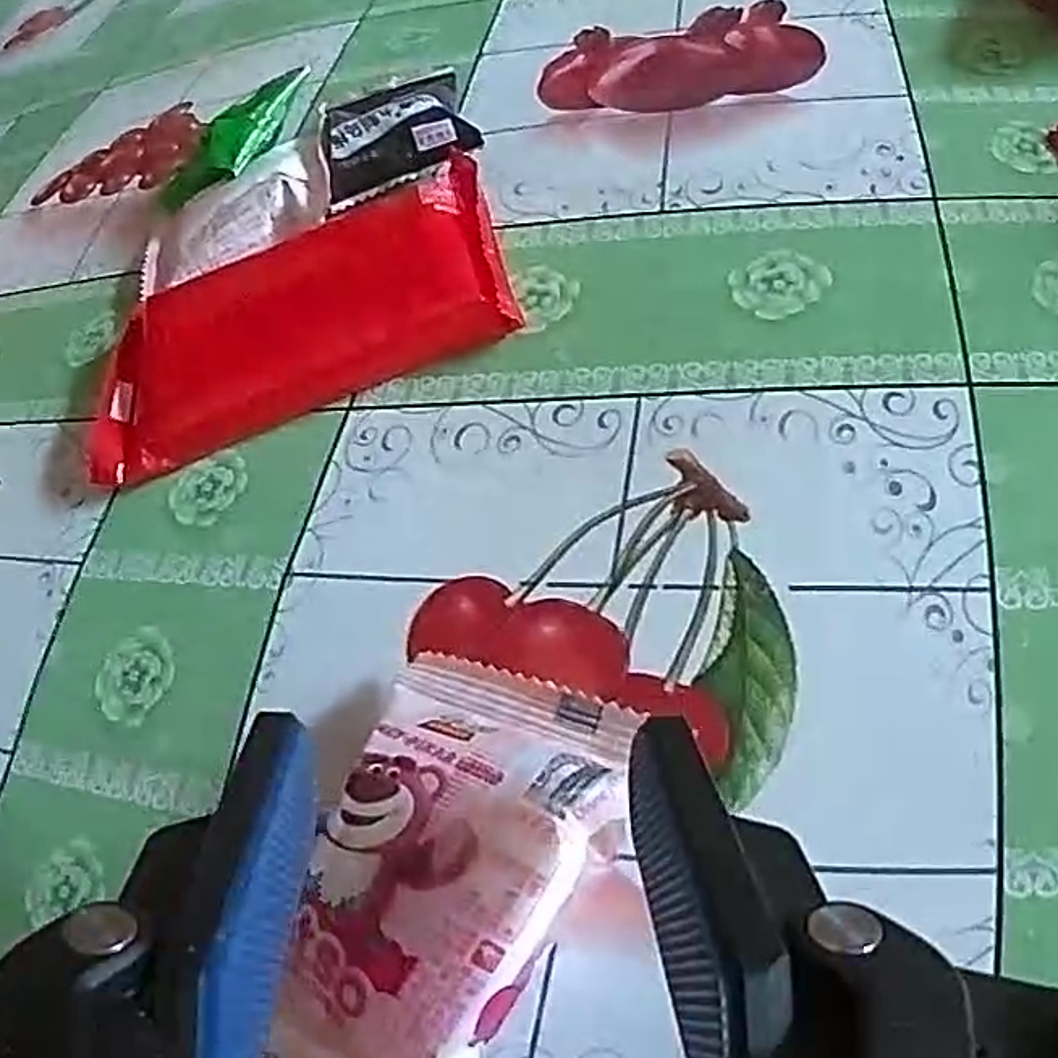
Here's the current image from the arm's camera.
Okay, and how long is the red pouch near (x=387, y=288)?
=> 10.9 cm
What's the distance from my viewpoint to the pink bear snack packet?
=> 13.5 cm
